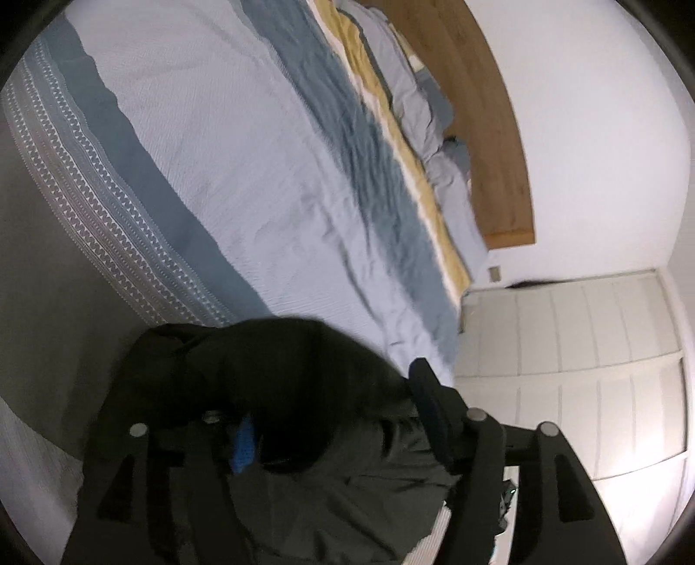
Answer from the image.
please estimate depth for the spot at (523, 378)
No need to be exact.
139 cm

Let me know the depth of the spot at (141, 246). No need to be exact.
19 cm

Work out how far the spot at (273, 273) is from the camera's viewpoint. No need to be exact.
33 cm

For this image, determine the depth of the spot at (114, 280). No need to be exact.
17 cm

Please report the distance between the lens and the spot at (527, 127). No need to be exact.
88 cm

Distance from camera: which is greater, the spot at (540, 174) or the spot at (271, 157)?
the spot at (540, 174)

